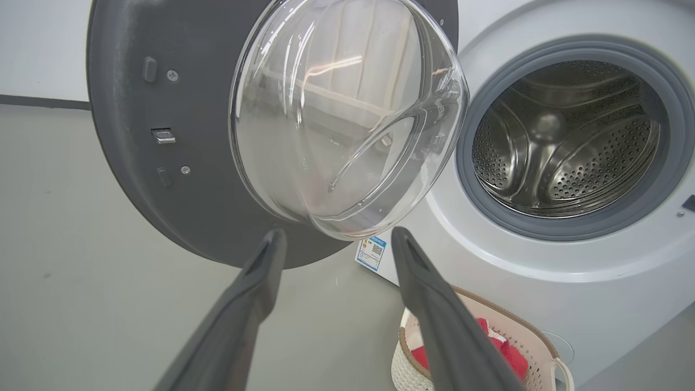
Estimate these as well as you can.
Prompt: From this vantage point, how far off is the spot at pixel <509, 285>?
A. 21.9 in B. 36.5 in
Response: A

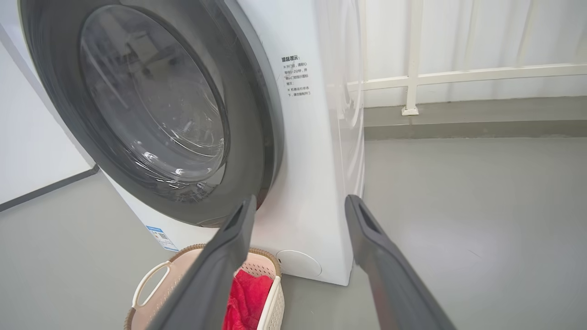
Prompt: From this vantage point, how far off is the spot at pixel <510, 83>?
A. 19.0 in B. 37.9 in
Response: B

